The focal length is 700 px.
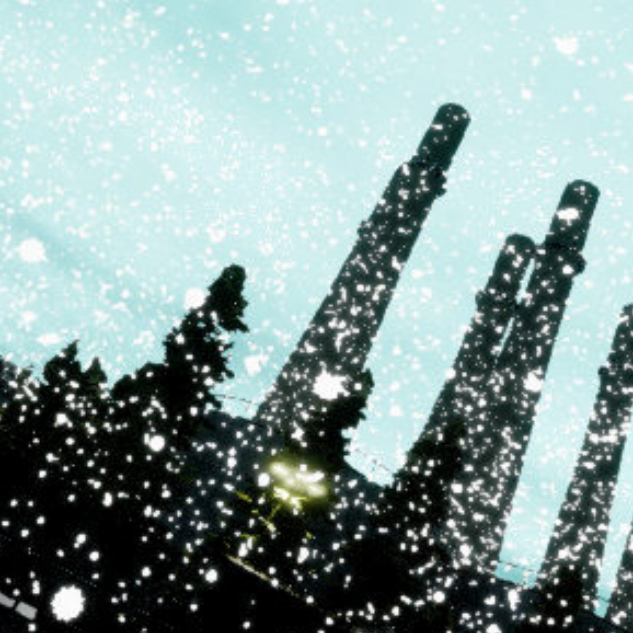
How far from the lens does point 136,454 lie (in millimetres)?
36028

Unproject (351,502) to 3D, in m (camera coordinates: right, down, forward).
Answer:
(1.92, 10.19, 39.22)

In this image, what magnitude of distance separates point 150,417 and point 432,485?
14.7 m

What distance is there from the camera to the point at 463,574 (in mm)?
48361

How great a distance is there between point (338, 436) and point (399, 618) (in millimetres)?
8667

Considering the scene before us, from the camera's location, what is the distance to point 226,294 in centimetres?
3835

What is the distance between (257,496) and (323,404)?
5.38m

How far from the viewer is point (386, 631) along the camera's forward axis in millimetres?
22769

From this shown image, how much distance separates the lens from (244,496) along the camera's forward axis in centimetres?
3248

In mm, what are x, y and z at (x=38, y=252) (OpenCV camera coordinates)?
(-1961, -450, 4902)

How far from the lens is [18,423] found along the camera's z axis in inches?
1187

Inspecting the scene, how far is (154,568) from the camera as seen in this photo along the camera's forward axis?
2477 centimetres

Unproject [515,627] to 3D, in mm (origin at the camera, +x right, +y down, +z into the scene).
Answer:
(10968, 17067, 39781)

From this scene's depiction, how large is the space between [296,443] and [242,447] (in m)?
7.38

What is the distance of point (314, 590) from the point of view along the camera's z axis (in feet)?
122

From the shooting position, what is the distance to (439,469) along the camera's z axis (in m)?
36.1
